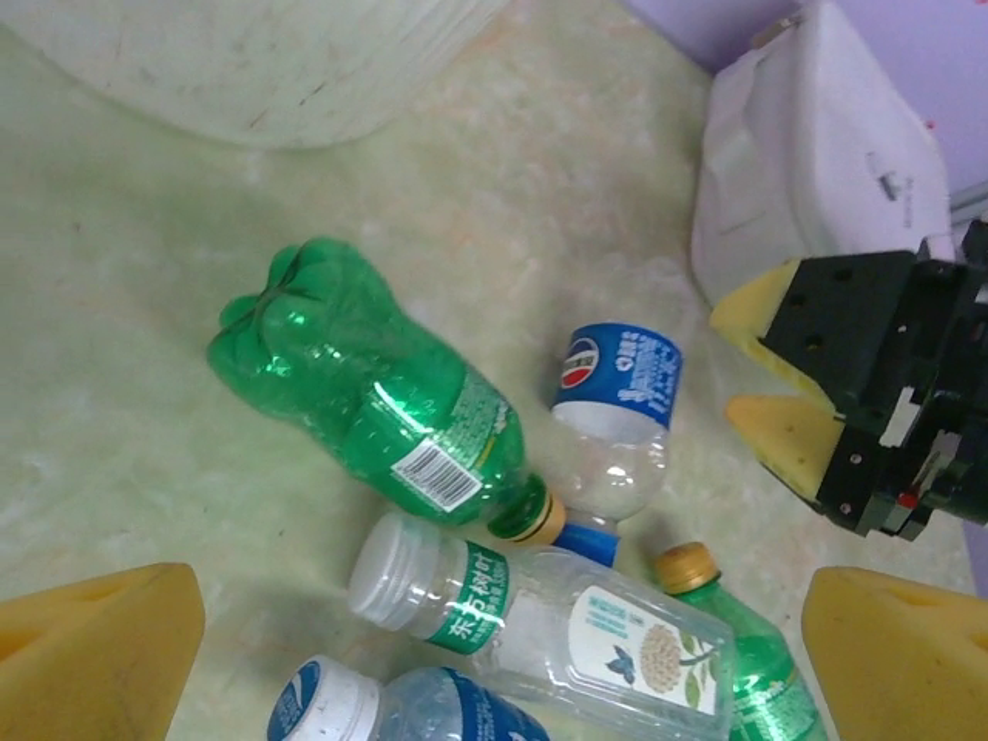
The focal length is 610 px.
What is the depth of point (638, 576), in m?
0.328
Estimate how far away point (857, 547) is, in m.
0.473
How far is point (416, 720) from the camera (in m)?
0.193
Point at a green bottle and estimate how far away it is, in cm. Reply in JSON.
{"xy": [320, 351], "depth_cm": 18.3}
